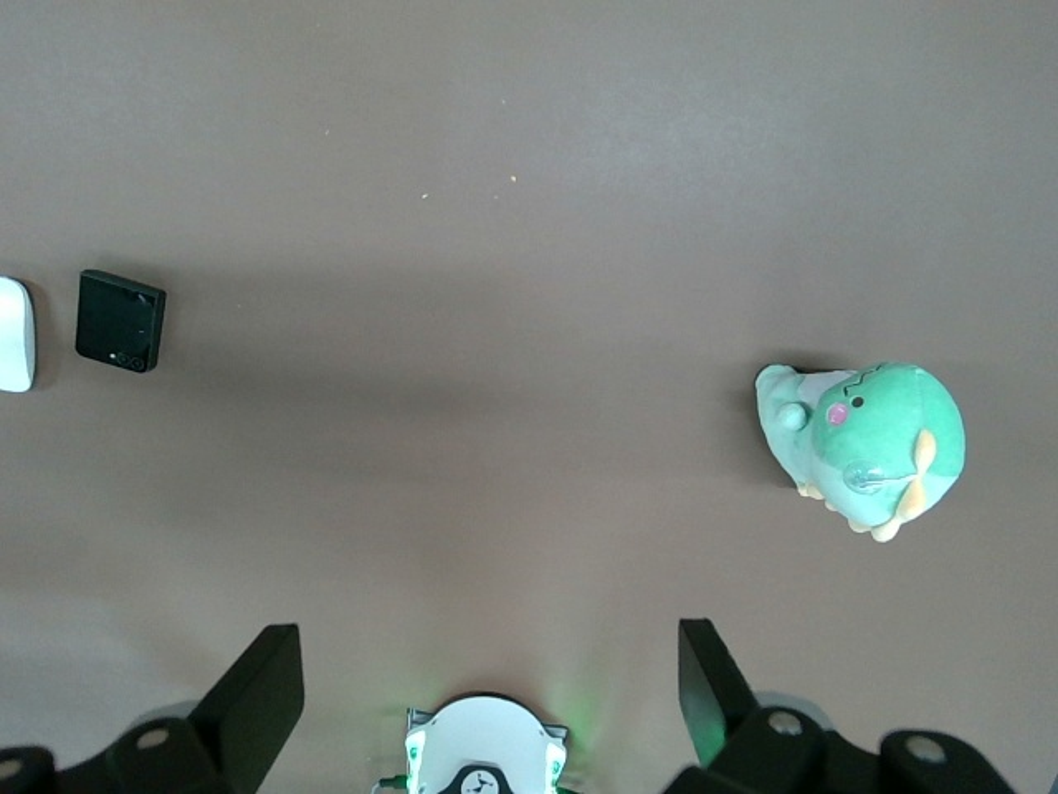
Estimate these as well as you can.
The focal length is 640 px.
In which direction, rightward or leftward from the camera, would a sideways sweep of the mouse bring it into contact with the plush toy?
A: rightward
B: leftward
A
When shrinking the frame from the right edge only, which survives the crop longest, the mouse or the plush toy?
A: the plush toy
B: the mouse
B
